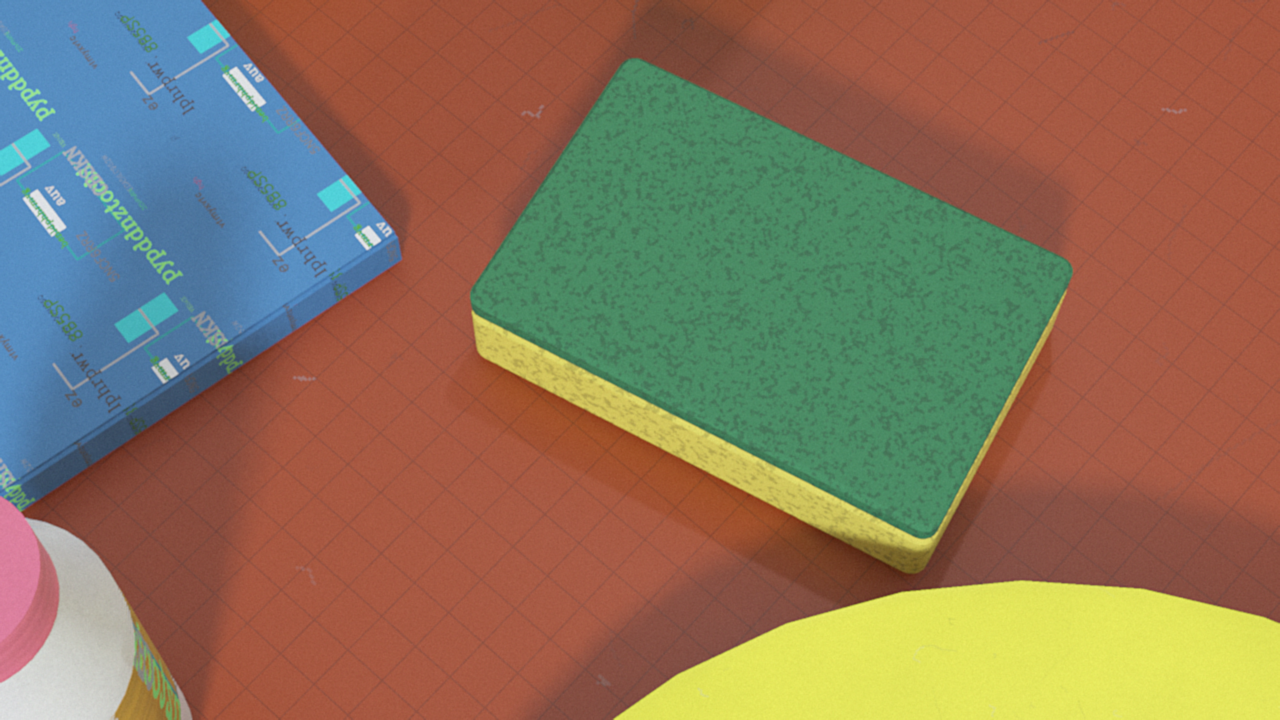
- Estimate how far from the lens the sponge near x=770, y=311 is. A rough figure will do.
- 44 centimetres
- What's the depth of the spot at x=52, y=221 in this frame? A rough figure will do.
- 46 centimetres
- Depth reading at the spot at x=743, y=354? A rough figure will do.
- 43 centimetres
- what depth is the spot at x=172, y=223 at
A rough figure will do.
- 46 centimetres
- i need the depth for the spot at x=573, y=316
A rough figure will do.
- 44 centimetres
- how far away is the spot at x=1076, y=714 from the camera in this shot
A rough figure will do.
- 41 centimetres
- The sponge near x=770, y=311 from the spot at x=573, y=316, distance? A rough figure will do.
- 4 centimetres
